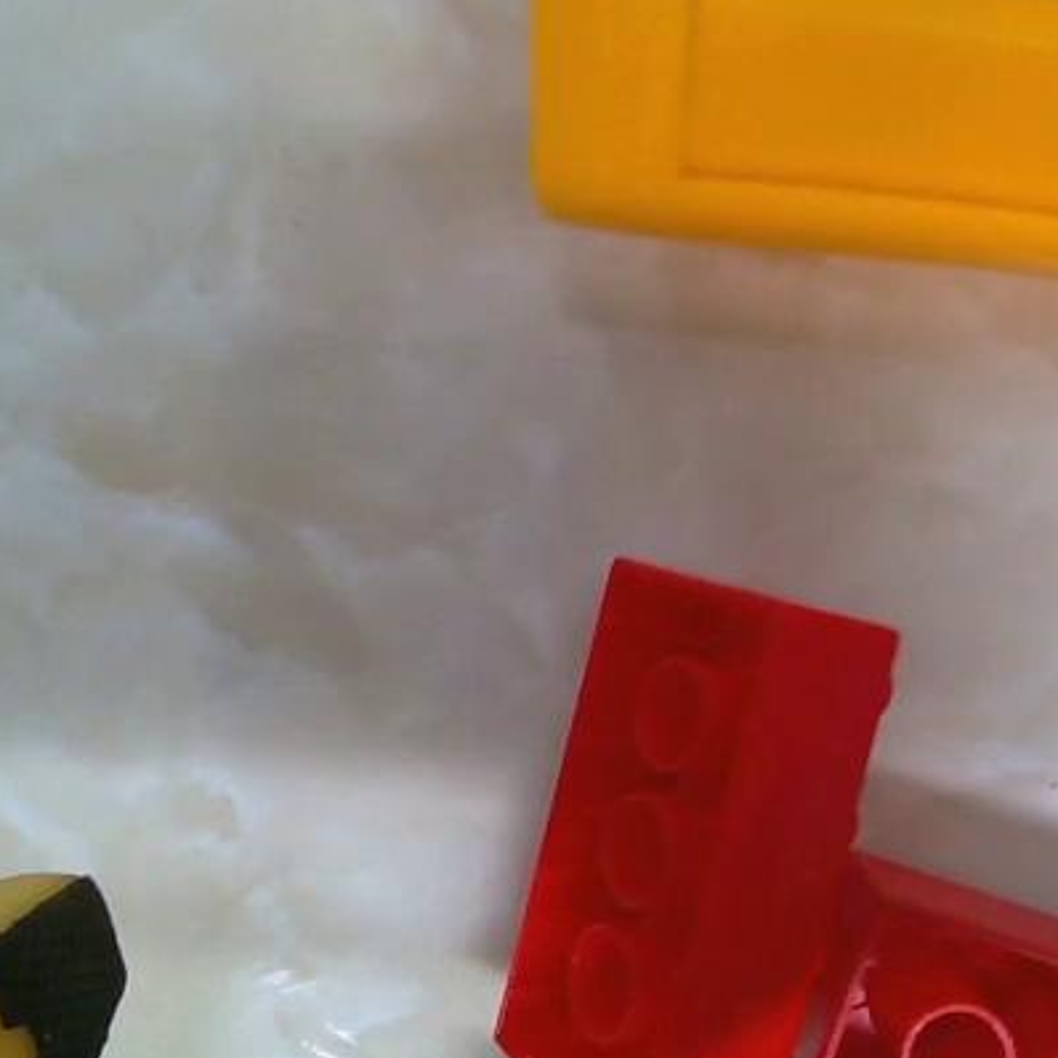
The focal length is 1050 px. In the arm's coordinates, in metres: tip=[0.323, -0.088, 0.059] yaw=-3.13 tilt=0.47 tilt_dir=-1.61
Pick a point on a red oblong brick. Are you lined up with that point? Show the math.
Red oblong brick: at (695, 838)
Going straight down, the gripper lands at: (599, 854)
Gap right in the image ≈ 0.010 m
Gap up in the image ≈ 0.005 m
Image right, in the arm's axes = (cos(yaw), sin(yaw)) = (cos(-3.13), sin(-3.13)) = (-1.000, -0.012)
Image up, in the arm's axes = (-sin(yaw), cos(yaw)) = (0.012, -1.000)
Move = gap right × image right + gap up × image up = 0.010 × (-1.000, -0.012) + 0.005 × (0.012, -1.000) = (-0.010, -0.005) m
Target = tip + move = (0.323, -0.088) + (-0.010, -0.005) = (0.313, -0.093) m
Distance to move = √((-0.010)² + (-0.005)²) = 0.011 m
Lined up (within 0.02 m)? 0.011 < 0.02, so yes
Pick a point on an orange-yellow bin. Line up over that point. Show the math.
Orange-yellow bin: at (960, 94)
Going straight down, the gripper lands at: (599, 854)
Gap right in the image ≈ 0.034 m
Gap up in the image ≈ 0.080 m
Image right, in the arm's axes = (cos(yaw), sin(yaw)) = (cos(-3.13), sin(-3.13)) = (-1.000, -0.012)
Image up, in the arm's axes = (-sin(yaw), cos(yaw)) = (0.012, -1.000)
Move = gap right × image right + gap up × image up = 0.034 × (-1.000, -0.012) + 0.080 × (0.012, -1.000) = (-0.033, -0.080) m
Target = tip + move = (0.323, -0.088) + (-0.033, -0.080) = (0.290, -0.168) m
Distance to move = √((-0.033)² + (-0.080)²) = 0.087 m
Already lined up (within 0.02 m)? 0.087 ≥ 0.02, so no
